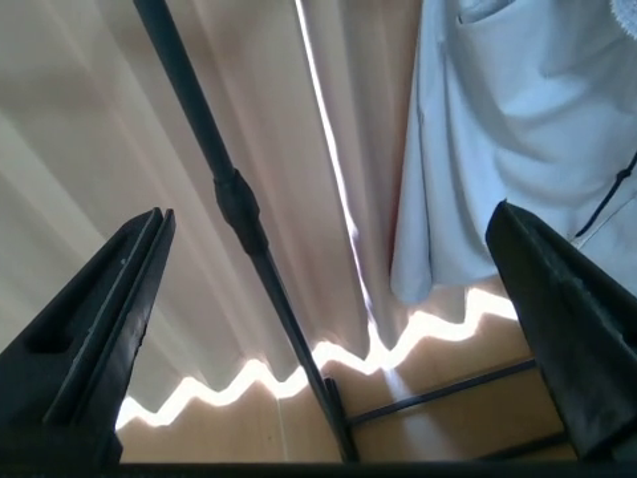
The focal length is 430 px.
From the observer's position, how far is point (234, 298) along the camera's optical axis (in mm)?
982

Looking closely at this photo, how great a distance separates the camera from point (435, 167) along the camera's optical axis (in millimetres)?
681

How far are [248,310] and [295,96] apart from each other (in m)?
0.548

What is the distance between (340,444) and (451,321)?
443mm

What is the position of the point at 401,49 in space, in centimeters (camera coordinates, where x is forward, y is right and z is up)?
(64.3, 12.0, 28.0)

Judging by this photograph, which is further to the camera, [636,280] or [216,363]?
[216,363]

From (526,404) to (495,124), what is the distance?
31.27 inches

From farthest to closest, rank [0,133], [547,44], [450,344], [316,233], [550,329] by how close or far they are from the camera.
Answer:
[450,344]
[316,233]
[0,133]
[547,44]
[550,329]

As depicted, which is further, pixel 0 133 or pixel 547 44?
pixel 0 133

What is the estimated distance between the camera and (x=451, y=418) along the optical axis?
42.25 inches

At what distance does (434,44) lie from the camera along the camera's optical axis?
1.799 feet

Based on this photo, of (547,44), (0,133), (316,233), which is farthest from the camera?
(316,233)

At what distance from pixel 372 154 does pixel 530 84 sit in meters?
0.318

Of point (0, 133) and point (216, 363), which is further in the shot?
point (216, 363)

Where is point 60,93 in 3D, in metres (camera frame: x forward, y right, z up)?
(0.573, -0.360, 0.202)

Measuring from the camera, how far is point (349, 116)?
26.89 inches

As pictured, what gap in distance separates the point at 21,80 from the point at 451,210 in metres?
0.655

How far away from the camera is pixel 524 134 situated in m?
0.533

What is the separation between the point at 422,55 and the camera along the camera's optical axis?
22.62 inches

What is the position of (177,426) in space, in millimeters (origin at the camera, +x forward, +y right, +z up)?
(1209, -411, -542)

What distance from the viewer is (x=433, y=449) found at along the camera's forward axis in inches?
40.61

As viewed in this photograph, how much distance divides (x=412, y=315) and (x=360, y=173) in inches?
22.62

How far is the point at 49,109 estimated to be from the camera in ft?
1.919
